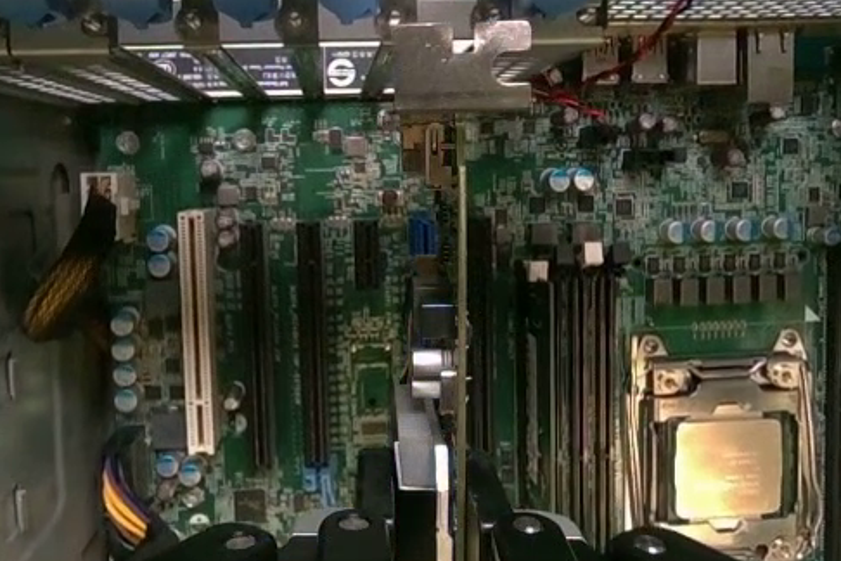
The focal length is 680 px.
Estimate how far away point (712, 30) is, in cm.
22.5
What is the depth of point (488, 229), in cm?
24.9
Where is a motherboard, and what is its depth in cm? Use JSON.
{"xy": [693, 258], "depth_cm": 25.9}
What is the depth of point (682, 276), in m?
0.258
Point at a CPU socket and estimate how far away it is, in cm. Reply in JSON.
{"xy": [724, 457], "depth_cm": 25.6}
